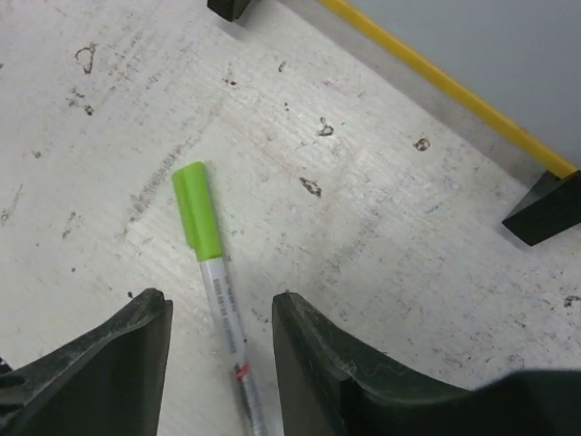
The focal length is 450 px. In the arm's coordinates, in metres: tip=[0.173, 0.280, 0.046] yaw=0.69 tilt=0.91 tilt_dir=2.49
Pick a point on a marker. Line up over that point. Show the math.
Marker: pixel (191, 182)
Where the gripper would land: (250, 287)
Error right in the image ≈ -0.024 m
Error up in the image ≈ 0.045 m
Image right, in the arm's axes = (cos(yaw), sin(yaw)) = (cos(0.69), sin(0.69)) = (0.771, 0.637)
Image up, in the arm's axes = (-sin(yaw), cos(yaw)) = (-0.637, 0.771)
Move = error right × image right + error up × image up = -0.024 × (0.771, 0.637) + 0.045 × (-0.637, 0.771) = (-0.047, 0.019) m
New position = tip + move = (0.173, 0.280) + (-0.047, 0.019) = (0.126, 0.299) m
Length of the move = √((-0.047)² + 0.019²) = 0.051 m
Lined up before the move (within 0.02 m)? 0.051 ≥ 0.02, so no
